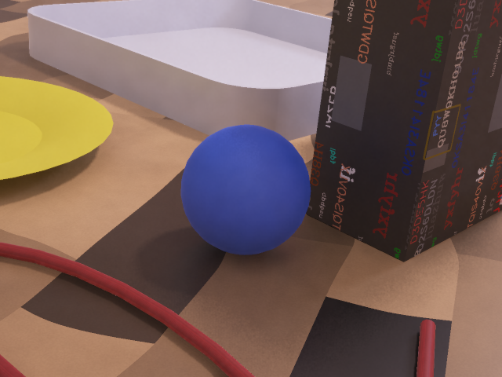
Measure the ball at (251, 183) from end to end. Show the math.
Real span ≈ 5.5 cm
Edges: (200, 235), (291, 143)
Span in pixels = √((291 - 200)² + (235 - 143)²) = 129 px
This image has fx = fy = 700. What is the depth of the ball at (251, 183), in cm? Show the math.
Depth = focal length × real span / span in pixels = 700 × 5.5 / 129 = 29.8 cm
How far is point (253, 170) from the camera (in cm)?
27.9
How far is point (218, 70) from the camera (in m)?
0.593
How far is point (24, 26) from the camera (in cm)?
69.5
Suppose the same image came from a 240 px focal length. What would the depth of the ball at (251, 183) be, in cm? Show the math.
Depth = focal length × real span / span in pixels = 240 × 5.5 / 129 = 10.2 cm
